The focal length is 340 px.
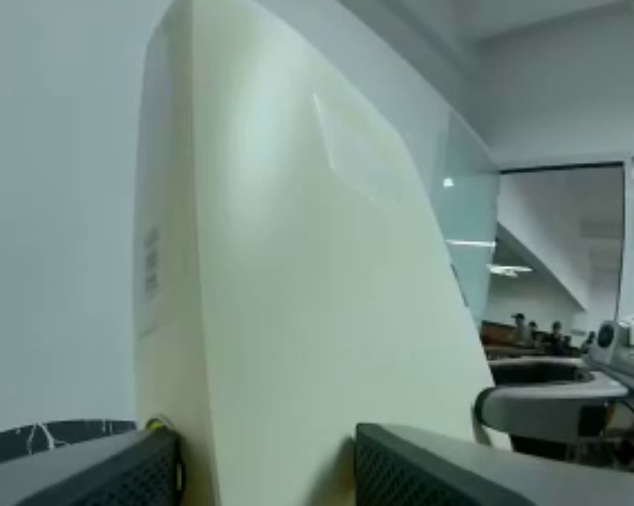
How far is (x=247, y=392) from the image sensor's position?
0.087m

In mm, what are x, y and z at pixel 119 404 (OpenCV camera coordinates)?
(-640, 502, 936)

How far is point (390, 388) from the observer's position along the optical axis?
0.122 m

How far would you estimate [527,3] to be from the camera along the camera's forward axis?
91.15 inches

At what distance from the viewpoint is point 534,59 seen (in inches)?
99.00

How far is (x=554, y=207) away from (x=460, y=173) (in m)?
2.970

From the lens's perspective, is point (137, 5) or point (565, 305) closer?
point (137, 5)

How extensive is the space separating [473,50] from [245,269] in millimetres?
3695

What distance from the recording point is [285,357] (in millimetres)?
99

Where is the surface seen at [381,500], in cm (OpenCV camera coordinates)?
(1.9, 6.6, 7.9)

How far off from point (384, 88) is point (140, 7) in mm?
1286

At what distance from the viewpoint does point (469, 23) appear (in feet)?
8.911

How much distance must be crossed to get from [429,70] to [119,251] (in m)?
2.436

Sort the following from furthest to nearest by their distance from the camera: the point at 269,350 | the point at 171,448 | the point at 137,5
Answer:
1. the point at 137,5
2. the point at 269,350
3. the point at 171,448

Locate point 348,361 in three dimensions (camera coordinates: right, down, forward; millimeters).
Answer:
(11, 37, 113)

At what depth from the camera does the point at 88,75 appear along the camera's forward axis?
874mm

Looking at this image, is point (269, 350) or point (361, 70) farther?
point (361, 70)

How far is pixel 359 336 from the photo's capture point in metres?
0.120

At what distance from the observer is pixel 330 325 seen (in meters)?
0.113

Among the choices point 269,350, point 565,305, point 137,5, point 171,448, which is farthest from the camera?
point 565,305

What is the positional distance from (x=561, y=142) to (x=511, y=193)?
3.605 feet

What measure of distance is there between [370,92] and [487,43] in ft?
6.901

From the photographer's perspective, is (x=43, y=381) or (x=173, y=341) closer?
(x=173, y=341)
